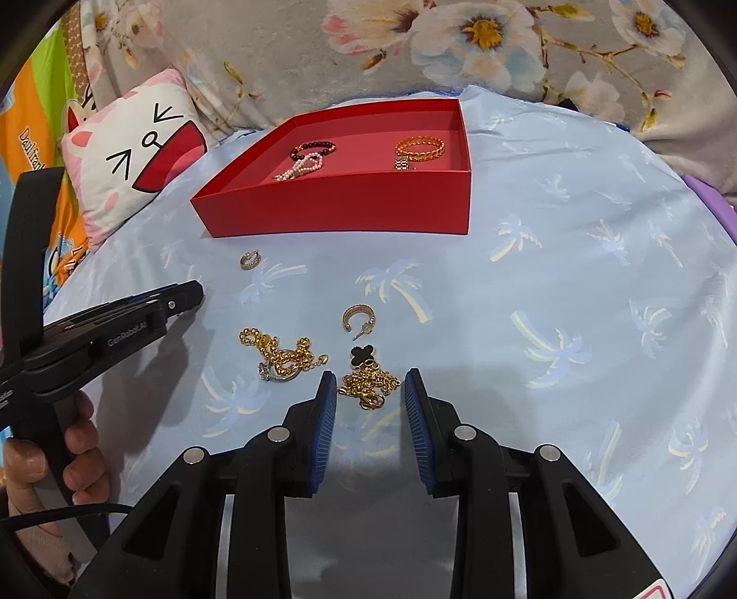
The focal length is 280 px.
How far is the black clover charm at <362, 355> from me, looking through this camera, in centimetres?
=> The depth is 14.0 centimetres.
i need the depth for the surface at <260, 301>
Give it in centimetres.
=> 17.9 centimetres, roughly.
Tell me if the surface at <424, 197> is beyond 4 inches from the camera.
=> yep
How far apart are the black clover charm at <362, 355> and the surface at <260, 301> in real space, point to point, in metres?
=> Around 0.084 metres.
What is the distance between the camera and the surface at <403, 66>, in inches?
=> It's about 14.0 inches away.
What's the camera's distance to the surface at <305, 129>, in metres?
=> It's roughly 0.359 metres from the lens.
